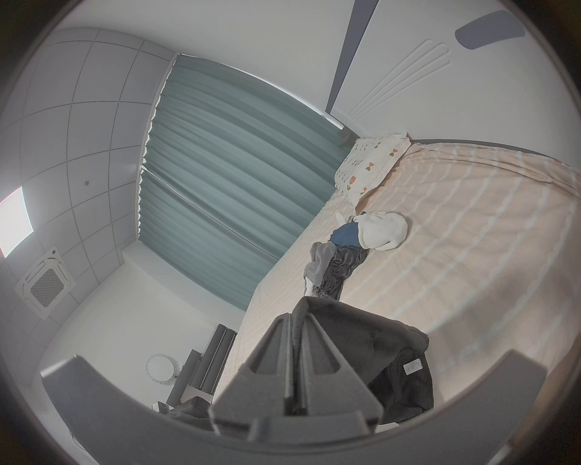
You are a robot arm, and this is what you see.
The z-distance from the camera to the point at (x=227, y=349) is 7 feet.
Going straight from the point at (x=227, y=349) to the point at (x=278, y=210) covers 8 feet.
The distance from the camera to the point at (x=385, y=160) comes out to 2 feet.
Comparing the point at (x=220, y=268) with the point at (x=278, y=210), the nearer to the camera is the point at (x=278, y=210).
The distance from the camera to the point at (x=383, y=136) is 2 feet.
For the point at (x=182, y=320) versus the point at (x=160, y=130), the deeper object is the point at (x=182, y=320).
